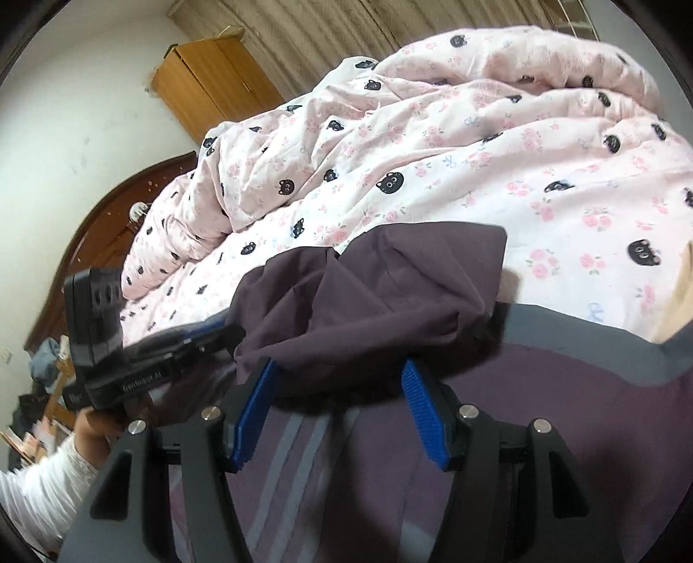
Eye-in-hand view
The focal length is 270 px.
Input: If I'm looking through this camera, how far away is pixel (273, 188)?
A. 17 in
B. 8 in
Output: A
Input: If I'm looking through this camera, how far away is pixel (286, 351)?
A. 4 in
B. 5 in
C. 8 in
Output: B
Input: If I'm looking through this camera, how far away is pixel (289, 438)?
A. 3 in
B. 9 in
C. 6 in
D. 4 in
Output: C
Input: If I'm looking through this camera, how far away is pixel (327, 456)?
A. 8 in
B. 5 in
Output: B
Input: If I'm looking through this camera, how far away is pixel (486, 308)?
A. 20 in
B. 4 in
C. 12 in
D. 7 in
Output: B
Input: If I'm looking through this camera, how far away is pixel (442, 161)?
A. 7 in
B. 10 in
Output: B
Input: the camera and pixel (197, 171) less than 30 in apart?
A. Yes
B. No
Output: A
Input: How far is pixel (286, 351) located from pixel (197, 171)?
A. 38 in
B. 22 in
Output: B
